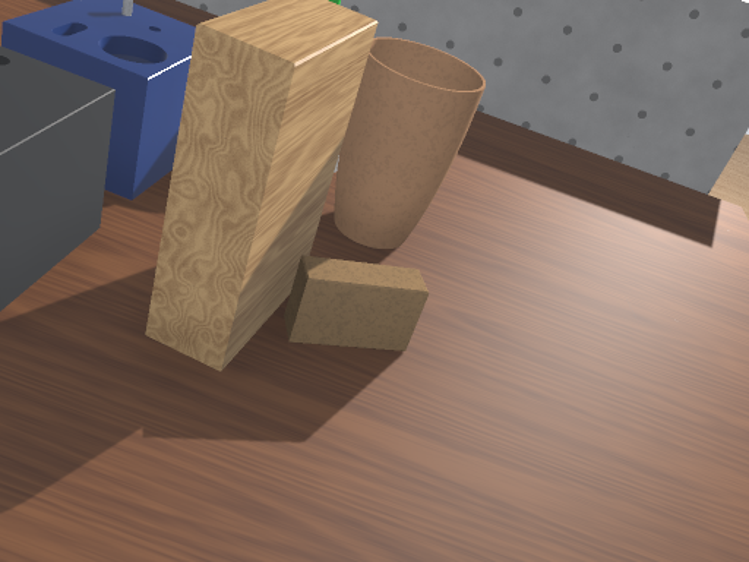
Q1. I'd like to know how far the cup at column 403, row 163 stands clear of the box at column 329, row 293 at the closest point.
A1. 65 millimeters

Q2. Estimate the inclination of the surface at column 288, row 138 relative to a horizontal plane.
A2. 90 degrees

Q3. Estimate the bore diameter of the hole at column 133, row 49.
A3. 35 millimeters

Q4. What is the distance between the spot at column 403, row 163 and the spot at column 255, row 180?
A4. 145 millimeters

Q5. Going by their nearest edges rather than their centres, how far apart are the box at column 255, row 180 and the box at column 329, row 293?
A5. 5 millimeters

